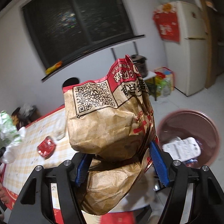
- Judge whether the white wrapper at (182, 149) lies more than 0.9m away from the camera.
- no
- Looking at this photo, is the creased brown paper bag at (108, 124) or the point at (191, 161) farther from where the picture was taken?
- Of the creased brown paper bag at (108, 124) and the point at (191, 161), the more remote from the camera is the point at (191, 161).
